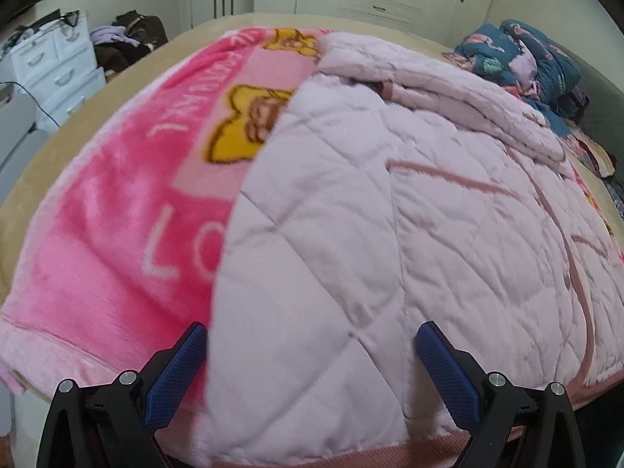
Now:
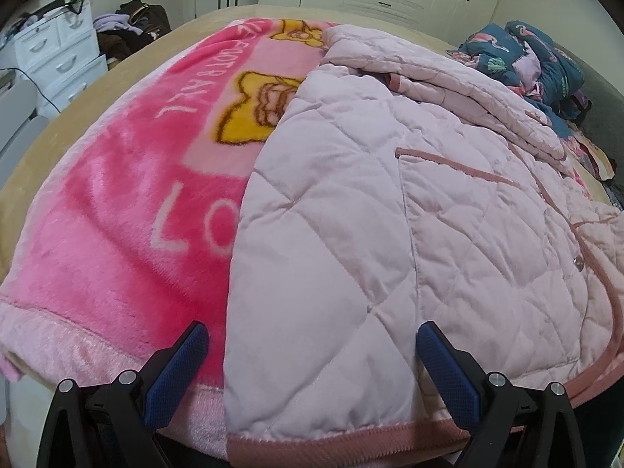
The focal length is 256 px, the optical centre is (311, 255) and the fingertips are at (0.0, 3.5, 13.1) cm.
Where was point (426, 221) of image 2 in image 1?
[417, 238]
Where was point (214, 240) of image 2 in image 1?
[204, 265]
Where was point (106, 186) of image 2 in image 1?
[100, 209]
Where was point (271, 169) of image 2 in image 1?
[256, 189]
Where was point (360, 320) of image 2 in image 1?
[341, 346]
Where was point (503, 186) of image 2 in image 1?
[500, 197]
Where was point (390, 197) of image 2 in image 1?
[377, 214]
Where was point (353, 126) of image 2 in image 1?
[342, 140]
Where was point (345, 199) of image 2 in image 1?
[330, 219]
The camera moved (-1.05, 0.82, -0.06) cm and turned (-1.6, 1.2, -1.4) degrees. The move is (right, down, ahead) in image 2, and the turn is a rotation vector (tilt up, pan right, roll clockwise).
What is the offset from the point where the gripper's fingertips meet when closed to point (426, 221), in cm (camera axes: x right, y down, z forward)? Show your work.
Match in image 1: (417, 238)
Lens distortion: too large to triangulate
Estimated depth ~ 13.6 cm
Right of the camera ~ 6.7 cm
Down from the camera ~ -2.0 cm
Offset = (right, down, depth) - fingertips = (6.7, -2.0, 13.6) - (0.0, 3.5, 13.1) = (6.7, -5.5, 0.5) cm
Between the fingers? no
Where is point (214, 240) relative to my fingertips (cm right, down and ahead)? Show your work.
Match in image 1: (204, 265)
Lens distortion: too large to triangulate
Estimated depth ~ 14.0 cm
Right of the camera ~ -5.6 cm
Down from the camera ~ -0.9 cm
Offset = (right, down, depth) - fingertips = (-5.6, -0.9, 14.0) - (0.0, 3.5, 13.1) = (-5.6, -4.4, 0.9) cm
Between the fingers? no
